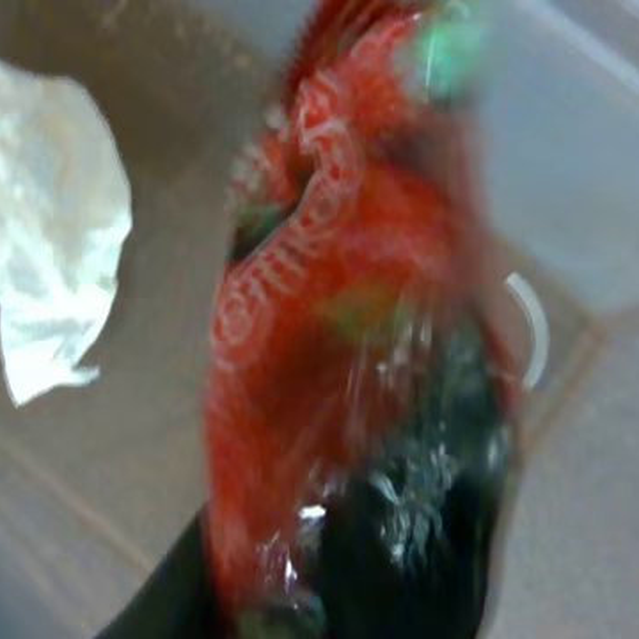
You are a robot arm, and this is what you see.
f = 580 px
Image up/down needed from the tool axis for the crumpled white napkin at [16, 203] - up
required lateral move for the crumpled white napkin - left
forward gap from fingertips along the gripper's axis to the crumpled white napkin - 0.09 m
